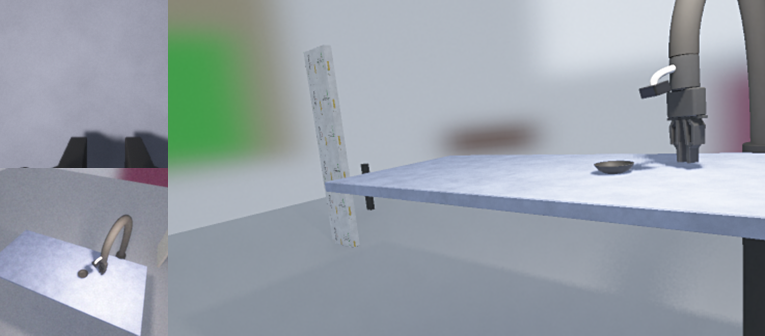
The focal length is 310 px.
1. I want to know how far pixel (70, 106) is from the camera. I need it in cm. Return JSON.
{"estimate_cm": 16.4}
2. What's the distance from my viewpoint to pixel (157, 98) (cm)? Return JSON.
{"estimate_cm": 15.7}
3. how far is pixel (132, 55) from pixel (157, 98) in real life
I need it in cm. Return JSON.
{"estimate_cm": 2.5}
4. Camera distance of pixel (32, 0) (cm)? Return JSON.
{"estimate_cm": 15.6}
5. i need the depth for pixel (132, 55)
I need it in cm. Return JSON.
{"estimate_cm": 15.5}
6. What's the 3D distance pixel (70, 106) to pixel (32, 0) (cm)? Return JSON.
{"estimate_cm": 5.6}
